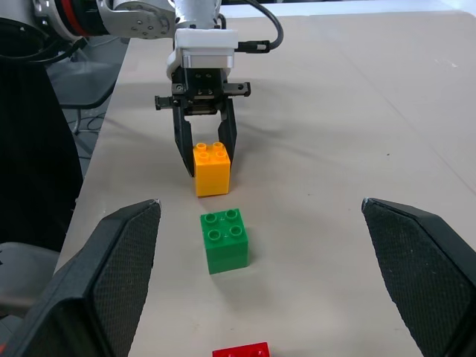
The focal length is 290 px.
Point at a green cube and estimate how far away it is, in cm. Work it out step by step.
Position in the image: (225, 238)
Opposite edges: (221, 212), (230, 269)
Size in the image = √((230 − 221)² + (269 − 212)²) = 58 px
True size ≈ 4.2 cm
Distance = focal length × true size / size in the image = 290 × 4.2 / 58 = 21.0 cm
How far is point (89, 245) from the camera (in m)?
0.07
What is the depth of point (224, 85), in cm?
28.0
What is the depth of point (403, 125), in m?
0.35
